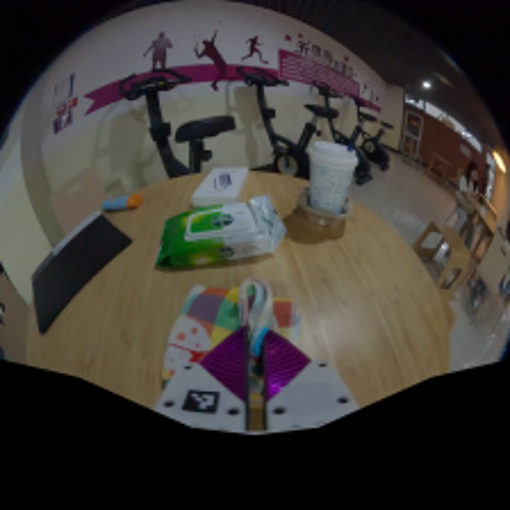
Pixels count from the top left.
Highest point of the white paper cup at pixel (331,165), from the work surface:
0.153m
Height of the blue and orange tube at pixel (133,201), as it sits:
0.027m
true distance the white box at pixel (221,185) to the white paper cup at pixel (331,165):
0.264m
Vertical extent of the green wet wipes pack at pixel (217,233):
0.046m
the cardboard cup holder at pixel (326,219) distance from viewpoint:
0.353m
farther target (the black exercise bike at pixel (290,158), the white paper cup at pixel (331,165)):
The black exercise bike
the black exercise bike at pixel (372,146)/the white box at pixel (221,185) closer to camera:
The white box
